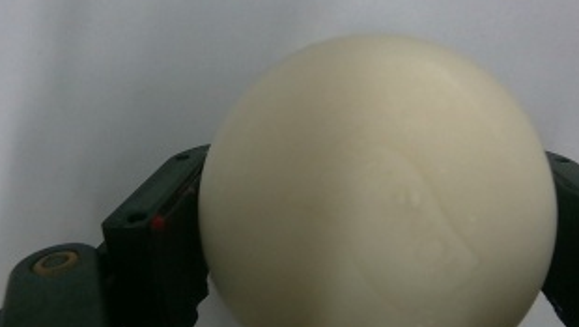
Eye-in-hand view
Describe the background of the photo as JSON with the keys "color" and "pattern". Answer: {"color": "light grey", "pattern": "plain"}
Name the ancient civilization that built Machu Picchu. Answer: Machu Picchu was built by the Inca.
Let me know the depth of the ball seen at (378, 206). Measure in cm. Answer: 6.3 cm
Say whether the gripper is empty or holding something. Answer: holding something
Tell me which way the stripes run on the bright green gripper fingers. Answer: The gripper fingers are dark, nearly black, and have no stripes.
